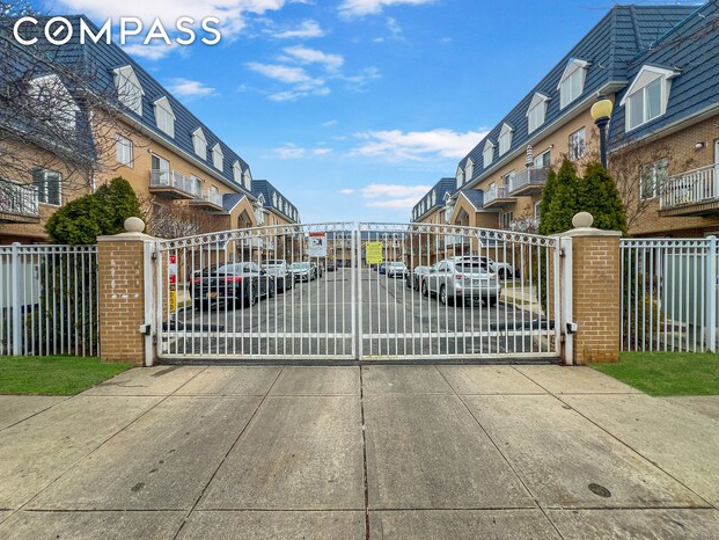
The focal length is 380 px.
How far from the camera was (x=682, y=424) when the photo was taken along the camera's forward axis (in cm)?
386

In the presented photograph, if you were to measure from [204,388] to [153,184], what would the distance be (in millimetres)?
21519

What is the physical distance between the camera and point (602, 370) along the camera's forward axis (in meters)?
5.64

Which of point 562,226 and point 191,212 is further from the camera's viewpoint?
point 191,212

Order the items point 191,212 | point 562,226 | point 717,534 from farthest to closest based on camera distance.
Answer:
point 191,212, point 562,226, point 717,534

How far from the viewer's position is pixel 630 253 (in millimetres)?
6703

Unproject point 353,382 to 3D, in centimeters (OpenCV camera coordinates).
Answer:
(-8, 155, 519)

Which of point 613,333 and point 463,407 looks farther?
point 613,333

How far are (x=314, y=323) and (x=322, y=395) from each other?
17.2 ft

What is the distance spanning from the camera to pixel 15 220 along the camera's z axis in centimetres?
1314

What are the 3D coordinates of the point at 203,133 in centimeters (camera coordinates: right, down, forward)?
(-1263, -1097, 3044)

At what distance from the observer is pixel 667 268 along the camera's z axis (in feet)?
22.5

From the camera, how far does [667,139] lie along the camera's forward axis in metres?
15.1

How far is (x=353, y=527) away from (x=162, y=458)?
1.85 m

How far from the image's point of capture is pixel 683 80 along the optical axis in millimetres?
14453

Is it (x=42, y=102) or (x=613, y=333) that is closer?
(x=42, y=102)

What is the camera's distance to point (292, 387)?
5015 millimetres

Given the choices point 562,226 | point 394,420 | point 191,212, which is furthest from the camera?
point 191,212

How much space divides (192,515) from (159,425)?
5.39 feet

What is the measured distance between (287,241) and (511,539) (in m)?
6.08

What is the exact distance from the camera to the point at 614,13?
18.6m

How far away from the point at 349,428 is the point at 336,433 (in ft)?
0.57

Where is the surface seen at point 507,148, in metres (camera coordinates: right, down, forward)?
(11.56, -9.43, 29.53)
